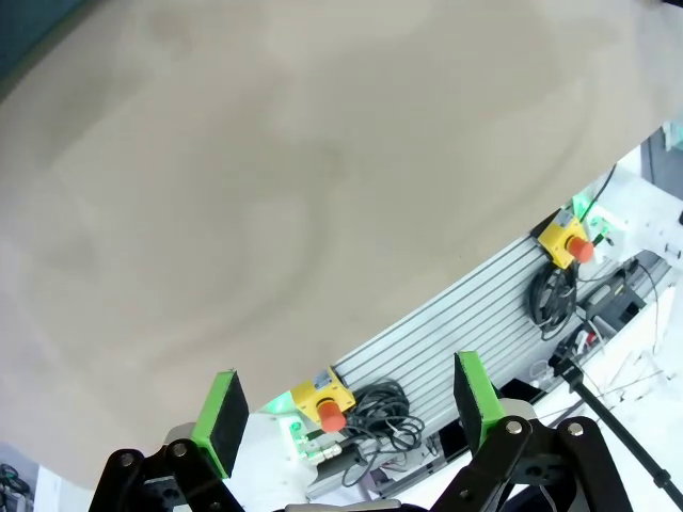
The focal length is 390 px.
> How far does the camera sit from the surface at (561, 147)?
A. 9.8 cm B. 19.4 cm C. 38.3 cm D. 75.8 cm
C.
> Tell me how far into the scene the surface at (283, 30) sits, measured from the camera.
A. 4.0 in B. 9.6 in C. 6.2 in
B.
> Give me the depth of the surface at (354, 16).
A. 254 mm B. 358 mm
A.
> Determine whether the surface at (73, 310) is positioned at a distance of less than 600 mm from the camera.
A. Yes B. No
A.
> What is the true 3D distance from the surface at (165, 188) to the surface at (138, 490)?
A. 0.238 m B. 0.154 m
A.
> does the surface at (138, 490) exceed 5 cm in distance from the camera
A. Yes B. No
A.
